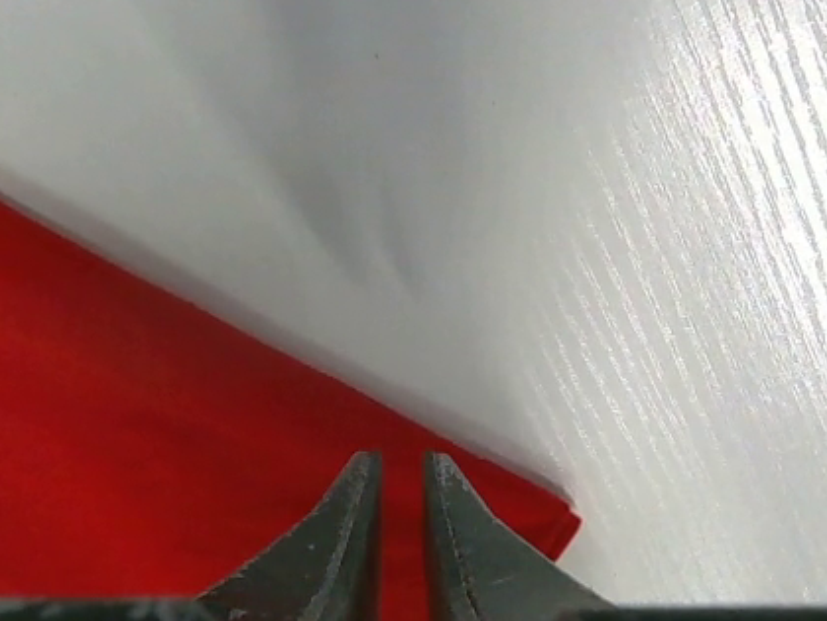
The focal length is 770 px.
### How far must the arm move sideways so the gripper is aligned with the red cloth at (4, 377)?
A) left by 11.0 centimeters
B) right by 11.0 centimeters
A) left by 11.0 centimeters

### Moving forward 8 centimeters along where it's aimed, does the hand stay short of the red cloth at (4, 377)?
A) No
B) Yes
A) No

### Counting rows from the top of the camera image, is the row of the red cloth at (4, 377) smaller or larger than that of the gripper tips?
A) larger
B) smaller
B) smaller

